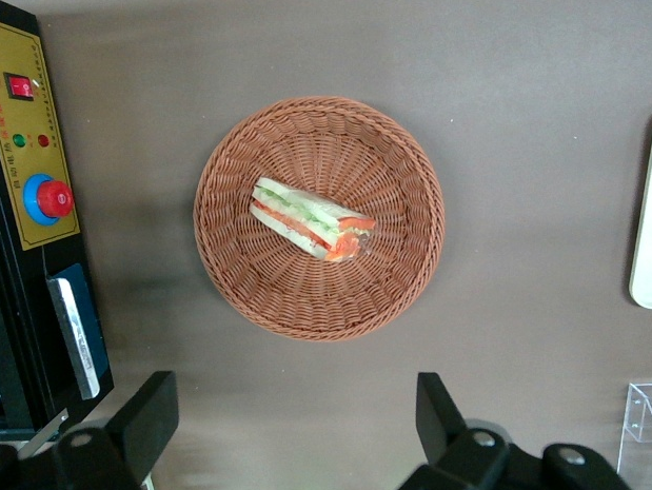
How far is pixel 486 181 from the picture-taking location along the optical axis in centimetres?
50.7

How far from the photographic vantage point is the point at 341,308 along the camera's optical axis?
53.7cm

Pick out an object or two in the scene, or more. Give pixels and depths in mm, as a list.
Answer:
- sandwich (312,218): 429 mm

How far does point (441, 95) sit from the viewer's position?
48.3cm

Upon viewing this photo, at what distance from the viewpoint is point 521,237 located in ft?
1.716

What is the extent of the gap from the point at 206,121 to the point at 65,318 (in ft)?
0.931

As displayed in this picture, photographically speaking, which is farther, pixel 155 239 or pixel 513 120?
pixel 155 239

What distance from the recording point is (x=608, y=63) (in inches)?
18.32

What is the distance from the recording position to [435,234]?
0.477 m

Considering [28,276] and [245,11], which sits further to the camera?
[245,11]

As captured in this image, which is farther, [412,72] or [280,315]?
[280,315]

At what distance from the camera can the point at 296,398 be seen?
23.81 inches

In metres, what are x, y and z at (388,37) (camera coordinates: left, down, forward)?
(-0.072, -0.239, 0.470)

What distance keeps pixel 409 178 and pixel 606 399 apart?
44.1 centimetres

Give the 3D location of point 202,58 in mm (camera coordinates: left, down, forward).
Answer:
(146, -221, 486)

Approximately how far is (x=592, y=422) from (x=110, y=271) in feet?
2.378

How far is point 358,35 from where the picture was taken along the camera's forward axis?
1.546 feet

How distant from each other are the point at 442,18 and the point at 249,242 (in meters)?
0.353
